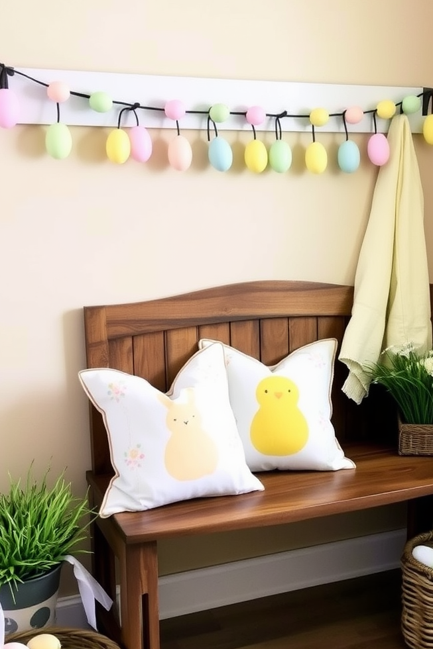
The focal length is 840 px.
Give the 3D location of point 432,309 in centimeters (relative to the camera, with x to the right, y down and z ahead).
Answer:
(71, -5, 271)

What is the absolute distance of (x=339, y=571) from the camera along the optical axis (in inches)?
109

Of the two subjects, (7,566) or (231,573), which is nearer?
(7,566)

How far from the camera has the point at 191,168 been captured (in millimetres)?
2403

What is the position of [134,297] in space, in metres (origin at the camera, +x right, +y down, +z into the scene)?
(-0.23, -0.08, 2.38)

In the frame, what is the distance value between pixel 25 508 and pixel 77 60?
117 centimetres

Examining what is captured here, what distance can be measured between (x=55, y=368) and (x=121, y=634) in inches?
28.7

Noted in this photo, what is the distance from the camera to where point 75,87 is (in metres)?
2.24

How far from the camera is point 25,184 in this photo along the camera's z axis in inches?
88.2

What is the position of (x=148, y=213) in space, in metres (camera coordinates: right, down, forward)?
(-0.19, -0.31, 2.37)

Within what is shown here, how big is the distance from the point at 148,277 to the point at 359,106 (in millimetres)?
832

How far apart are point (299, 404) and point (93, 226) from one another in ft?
2.47

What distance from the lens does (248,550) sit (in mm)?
2635

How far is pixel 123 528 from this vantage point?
1.98 meters

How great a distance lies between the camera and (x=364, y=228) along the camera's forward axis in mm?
2629

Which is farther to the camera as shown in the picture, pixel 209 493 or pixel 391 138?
pixel 391 138

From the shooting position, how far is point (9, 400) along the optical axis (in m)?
2.30

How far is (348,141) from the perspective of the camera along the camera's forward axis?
2526mm

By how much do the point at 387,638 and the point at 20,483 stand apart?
1144 millimetres

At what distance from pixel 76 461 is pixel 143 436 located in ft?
1.20
